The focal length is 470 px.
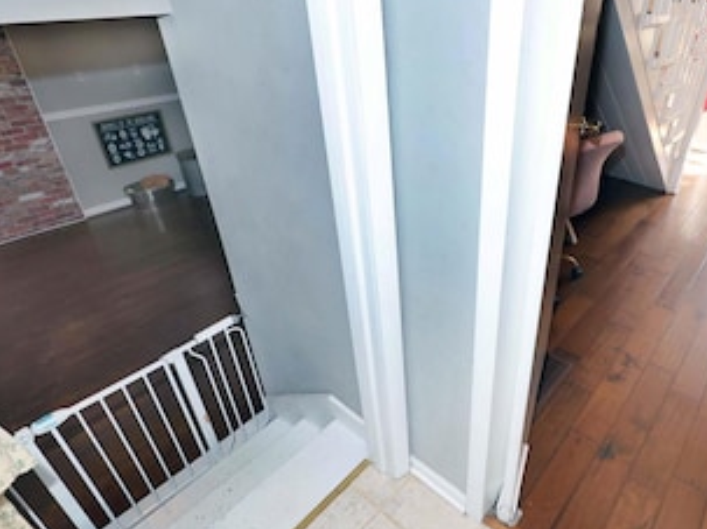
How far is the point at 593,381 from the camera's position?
67.7 inches

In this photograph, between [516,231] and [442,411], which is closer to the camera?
[516,231]

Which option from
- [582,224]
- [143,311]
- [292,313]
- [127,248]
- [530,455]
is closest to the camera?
[530,455]

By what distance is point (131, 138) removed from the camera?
5105mm

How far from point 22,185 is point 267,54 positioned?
425 cm

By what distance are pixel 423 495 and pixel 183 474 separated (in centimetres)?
134

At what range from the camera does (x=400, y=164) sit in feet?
3.27

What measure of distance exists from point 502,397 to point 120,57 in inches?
195

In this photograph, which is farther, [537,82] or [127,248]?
[127,248]

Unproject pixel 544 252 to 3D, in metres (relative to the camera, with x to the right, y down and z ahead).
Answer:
(0.39, -0.02, 0.84)

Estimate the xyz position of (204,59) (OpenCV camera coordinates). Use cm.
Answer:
(-36, -58, 144)

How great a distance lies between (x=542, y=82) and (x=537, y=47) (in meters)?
0.05

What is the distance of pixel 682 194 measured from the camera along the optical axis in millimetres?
3024

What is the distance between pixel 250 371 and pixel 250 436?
0.52m

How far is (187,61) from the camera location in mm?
1520

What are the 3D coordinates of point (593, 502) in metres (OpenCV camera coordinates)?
(0.77, 0.75, 1.33)

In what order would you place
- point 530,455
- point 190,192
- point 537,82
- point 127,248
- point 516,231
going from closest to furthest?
point 537,82
point 516,231
point 530,455
point 127,248
point 190,192

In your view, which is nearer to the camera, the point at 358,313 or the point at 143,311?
the point at 358,313

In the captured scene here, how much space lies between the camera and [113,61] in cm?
487

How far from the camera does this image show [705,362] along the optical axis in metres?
1.69

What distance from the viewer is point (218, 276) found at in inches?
152

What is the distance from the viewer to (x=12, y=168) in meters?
4.65

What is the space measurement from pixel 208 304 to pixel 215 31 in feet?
8.04
